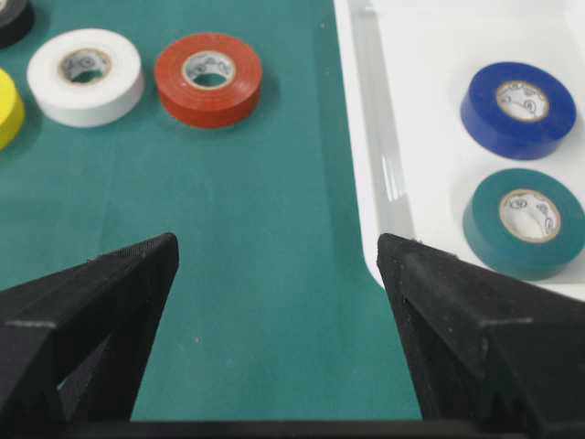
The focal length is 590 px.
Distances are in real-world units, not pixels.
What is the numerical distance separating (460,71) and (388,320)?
0.690 feet

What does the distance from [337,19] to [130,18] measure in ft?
0.540

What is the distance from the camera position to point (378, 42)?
0.454m

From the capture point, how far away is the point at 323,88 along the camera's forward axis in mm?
430

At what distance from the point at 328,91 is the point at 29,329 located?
14.41 inches

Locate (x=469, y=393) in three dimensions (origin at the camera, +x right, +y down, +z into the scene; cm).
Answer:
(3.5, 3.2, 11.4)

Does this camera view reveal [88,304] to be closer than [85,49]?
Yes

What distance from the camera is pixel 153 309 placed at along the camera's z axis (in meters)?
0.136

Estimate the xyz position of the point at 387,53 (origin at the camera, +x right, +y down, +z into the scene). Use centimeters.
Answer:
(7.4, -13.2, 44.8)

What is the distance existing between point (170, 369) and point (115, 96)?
0.613 feet

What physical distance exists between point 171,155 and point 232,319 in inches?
4.88

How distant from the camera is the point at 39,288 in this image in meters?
0.106

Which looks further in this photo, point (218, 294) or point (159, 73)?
point (159, 73)

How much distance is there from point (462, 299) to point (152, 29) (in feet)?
1.353

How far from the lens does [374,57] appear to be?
0.446 meters

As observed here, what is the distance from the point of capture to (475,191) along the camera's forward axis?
366 millimetres

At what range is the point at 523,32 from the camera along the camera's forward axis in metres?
0.468

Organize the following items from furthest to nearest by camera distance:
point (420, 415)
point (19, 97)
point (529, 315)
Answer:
point (19, 97) → point (420, 415) → point (529, 315)

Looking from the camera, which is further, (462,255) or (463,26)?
(463,26)

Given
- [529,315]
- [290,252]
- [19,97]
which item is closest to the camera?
[529,315]

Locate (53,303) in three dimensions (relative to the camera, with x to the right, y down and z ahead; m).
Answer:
(-0.039, 0.012, 0.099)

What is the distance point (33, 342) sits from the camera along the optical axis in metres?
0.084

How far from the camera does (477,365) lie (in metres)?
0.093
